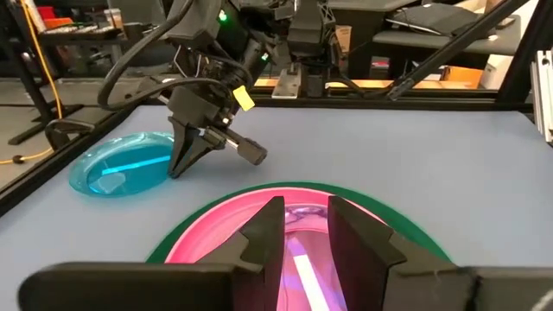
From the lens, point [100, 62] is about 3200mm away.
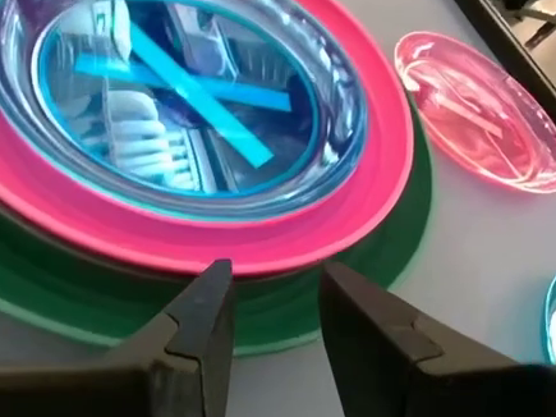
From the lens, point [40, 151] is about 116mm away.
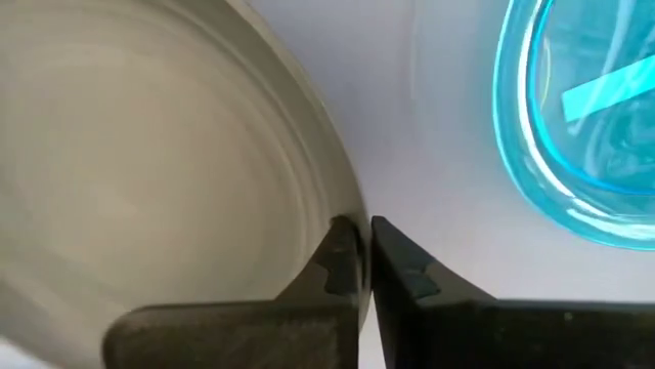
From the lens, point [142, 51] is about 114mm away.
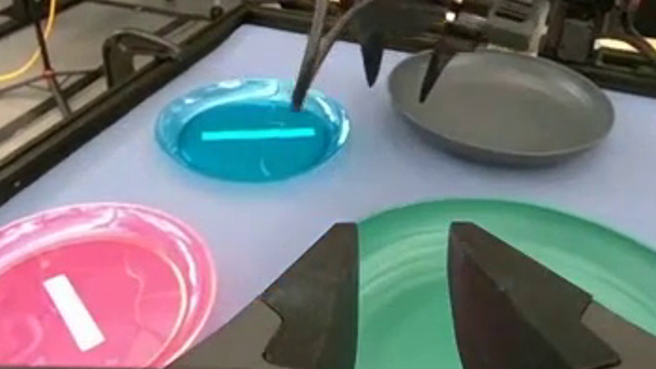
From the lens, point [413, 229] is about 365mm away.
